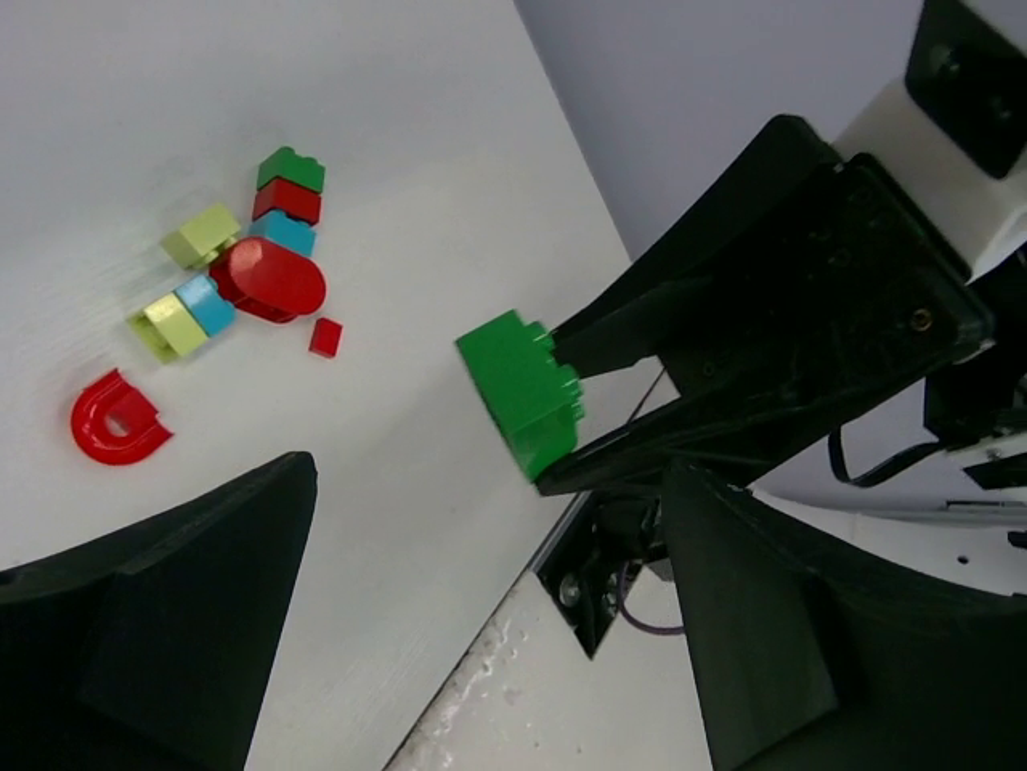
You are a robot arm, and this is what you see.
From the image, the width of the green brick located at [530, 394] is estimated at 2.3 cm.
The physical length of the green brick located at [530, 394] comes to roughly 4.4 cm.
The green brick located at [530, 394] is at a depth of 16.1 cm.
